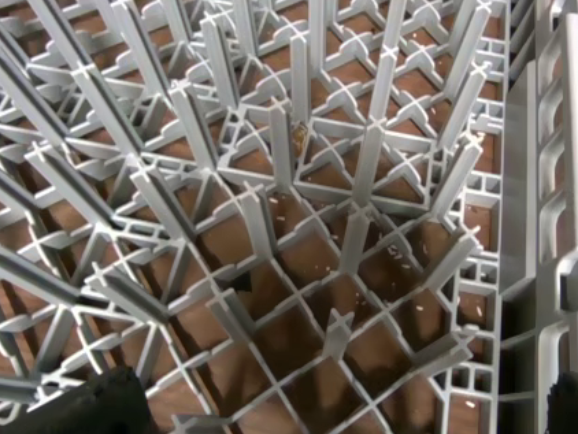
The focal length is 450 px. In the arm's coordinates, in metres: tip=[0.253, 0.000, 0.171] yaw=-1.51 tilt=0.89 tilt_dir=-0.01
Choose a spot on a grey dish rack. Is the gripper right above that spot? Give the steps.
Grey dish rack: at (49, 130)
Where the gripper would land: (318, 422)
Error right in the picture: about -0.184 m
Error up in the picture: about 0.174 m
Picture right, in the arm's axes = (cos(yaw), sin(yaw)) = (cos(-1.51), sin(-1.51)) = (0.061, -0.998)
Picture up, in the arm's axes = (-sin(yaw), cos(yaw)) = (0.998, 0.061)
Move = error right * picture right + error up * picture up = -0.184 * (0.061, -0.998) + 0.174 * (0.998, 0.061) = (0.162, 0.194) m
Goal = tip + move = (0.253, 0.000) + (0.162, 0.194) = (0.415, 0.194) m
Distance to move = sqrt(0.162^2 + 0.194^2) = 0.253 m
Lined up (within 0.02 m)? 0.253 >= 0.02, so no
